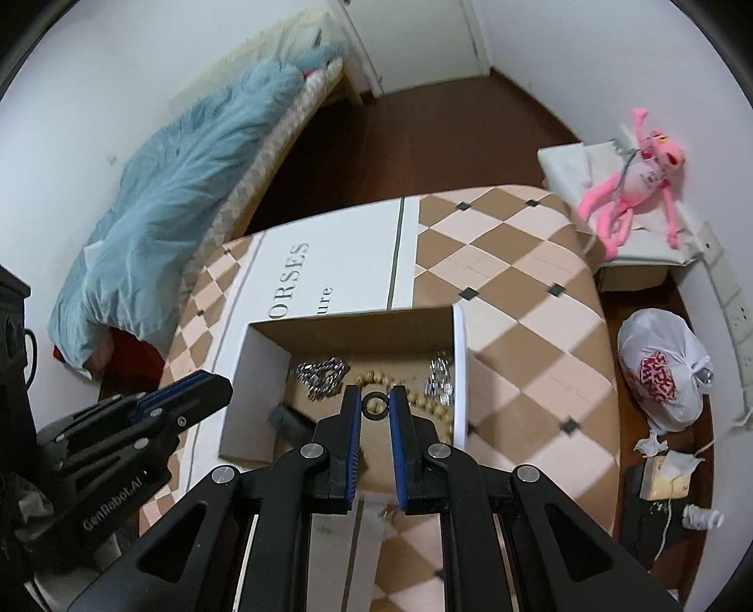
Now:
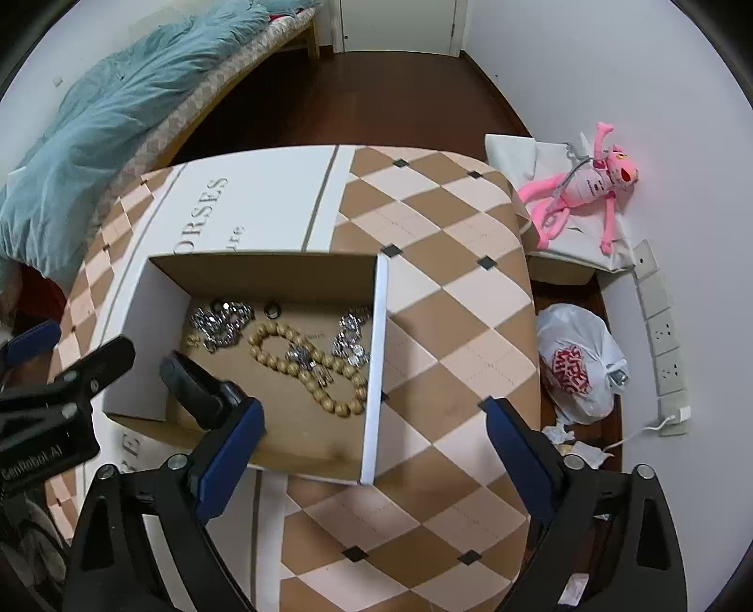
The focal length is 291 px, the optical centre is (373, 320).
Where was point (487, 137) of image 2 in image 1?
[539, 153]
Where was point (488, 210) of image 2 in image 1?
[550, 237]
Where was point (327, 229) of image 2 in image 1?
[408, 283]
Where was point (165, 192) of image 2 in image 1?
[250, 260]
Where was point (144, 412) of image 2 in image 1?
[255, 454]
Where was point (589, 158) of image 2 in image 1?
[636, 150]
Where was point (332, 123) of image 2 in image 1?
[390, 169]
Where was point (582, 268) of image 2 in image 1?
[655, 268]
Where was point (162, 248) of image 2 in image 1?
[259, 313]
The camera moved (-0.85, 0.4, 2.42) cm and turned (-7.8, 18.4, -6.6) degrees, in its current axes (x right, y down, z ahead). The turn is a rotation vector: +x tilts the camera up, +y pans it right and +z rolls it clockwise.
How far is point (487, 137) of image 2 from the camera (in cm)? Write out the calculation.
In image 1: (539, 153)
Lens distortion: too large to triangulate
Depth ≈ 68.3 cm
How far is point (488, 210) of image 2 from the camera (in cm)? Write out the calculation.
In image 1: (550, 237)
Lens distortion: too large to triangulate
Depth ≈ 25.9 cm
